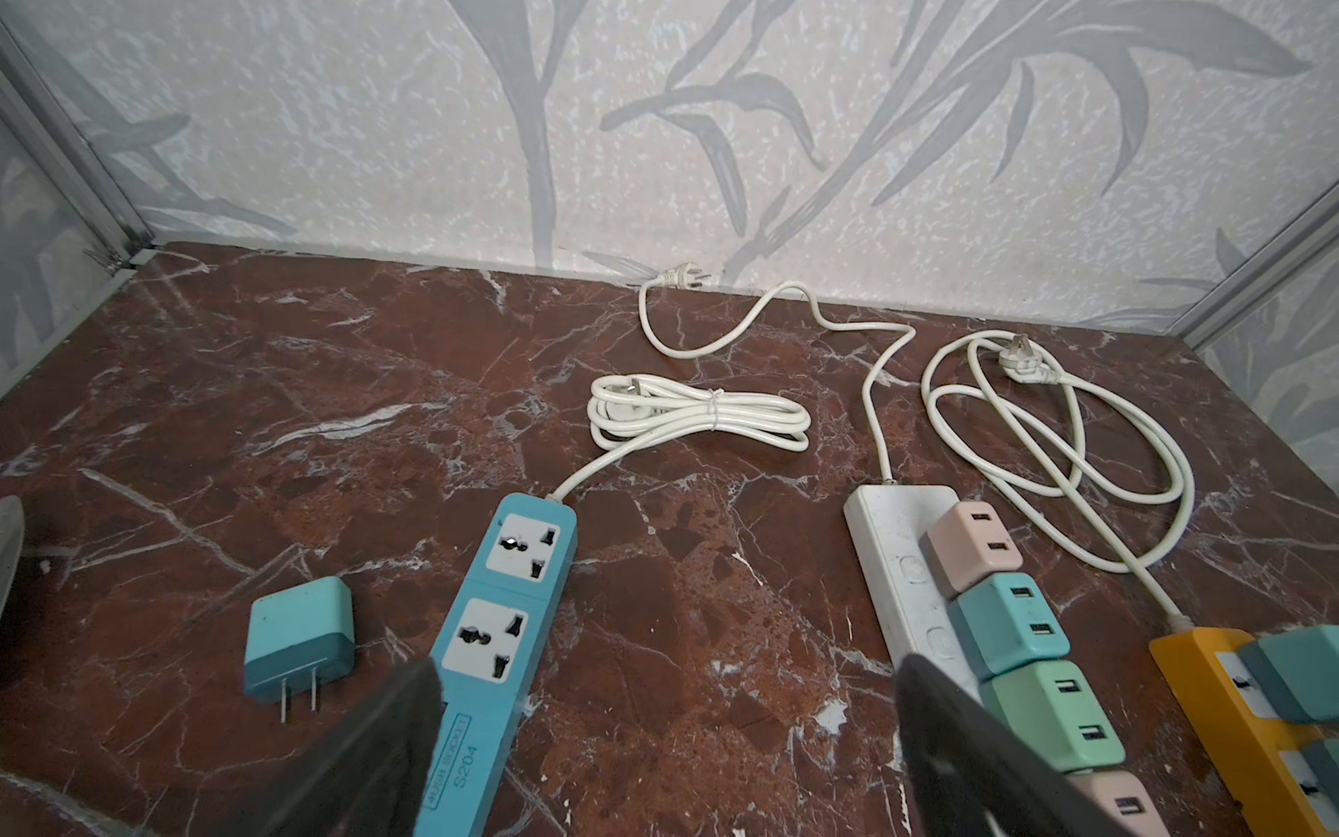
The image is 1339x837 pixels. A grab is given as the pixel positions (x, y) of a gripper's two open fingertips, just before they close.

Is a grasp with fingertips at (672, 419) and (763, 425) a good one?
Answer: No

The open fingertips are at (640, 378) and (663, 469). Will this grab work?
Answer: Yes

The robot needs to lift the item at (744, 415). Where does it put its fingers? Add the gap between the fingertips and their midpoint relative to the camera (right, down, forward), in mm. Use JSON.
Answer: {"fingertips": [[707, 461], [727, 388]], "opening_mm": 77, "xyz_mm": [41, 5, 385]}

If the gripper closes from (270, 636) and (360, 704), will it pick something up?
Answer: No

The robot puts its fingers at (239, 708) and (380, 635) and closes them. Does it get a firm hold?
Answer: Yes

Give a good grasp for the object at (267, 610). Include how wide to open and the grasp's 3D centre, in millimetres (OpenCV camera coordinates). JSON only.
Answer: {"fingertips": [[241, 671], [378, 622]], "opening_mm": 63, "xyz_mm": [-192, 116, 253]}

